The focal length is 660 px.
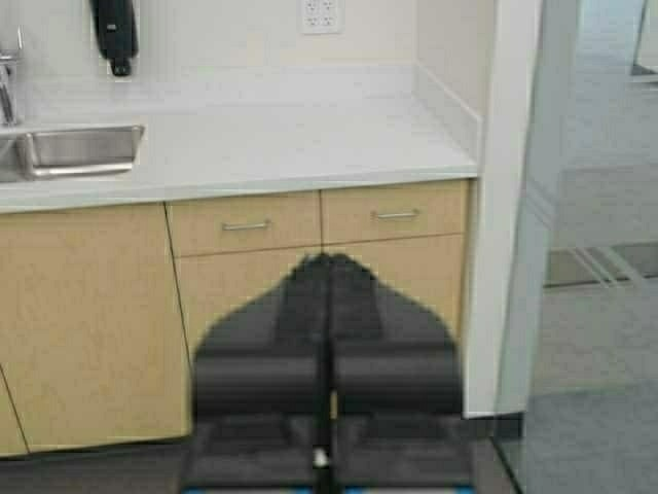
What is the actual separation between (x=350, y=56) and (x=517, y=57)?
25.72 inches

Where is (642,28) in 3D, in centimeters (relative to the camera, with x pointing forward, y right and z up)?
(103.7, 44.2, 32.2)

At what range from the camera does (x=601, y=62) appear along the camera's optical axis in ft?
3.70

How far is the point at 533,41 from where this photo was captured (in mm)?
1295

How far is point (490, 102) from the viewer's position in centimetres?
134.1

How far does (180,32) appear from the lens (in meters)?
1.74

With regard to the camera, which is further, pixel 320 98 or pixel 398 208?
pixel 320 98

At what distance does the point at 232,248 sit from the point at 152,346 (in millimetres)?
315

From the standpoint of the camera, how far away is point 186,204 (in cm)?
138.2

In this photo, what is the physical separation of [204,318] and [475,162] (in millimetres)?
701

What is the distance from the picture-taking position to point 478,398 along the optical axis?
5.497 feet

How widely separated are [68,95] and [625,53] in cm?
138.7

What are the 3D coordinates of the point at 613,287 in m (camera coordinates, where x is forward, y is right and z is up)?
(1.179, 0.450, -0.096)

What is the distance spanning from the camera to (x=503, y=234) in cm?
147.3

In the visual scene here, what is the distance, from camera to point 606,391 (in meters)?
1.25

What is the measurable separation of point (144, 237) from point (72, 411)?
51.3 cm

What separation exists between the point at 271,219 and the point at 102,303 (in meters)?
0.42

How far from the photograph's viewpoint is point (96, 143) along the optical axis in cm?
171.1

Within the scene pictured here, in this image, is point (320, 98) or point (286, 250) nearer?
point (286, 250)

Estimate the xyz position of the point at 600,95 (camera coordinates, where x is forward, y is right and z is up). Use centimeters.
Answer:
(114.0, 41.5, 23.9)
